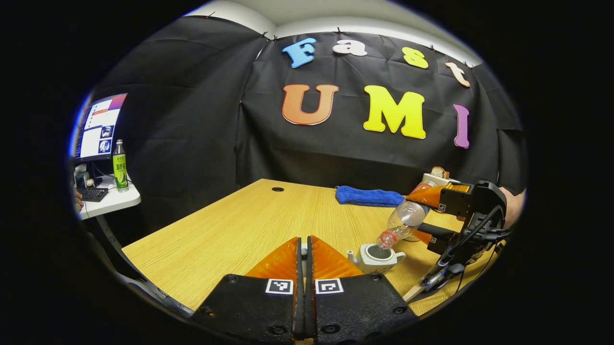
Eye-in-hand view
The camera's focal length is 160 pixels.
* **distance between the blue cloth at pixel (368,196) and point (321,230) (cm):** 32.1
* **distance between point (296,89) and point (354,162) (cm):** 58.2
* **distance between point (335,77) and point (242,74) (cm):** 58.5
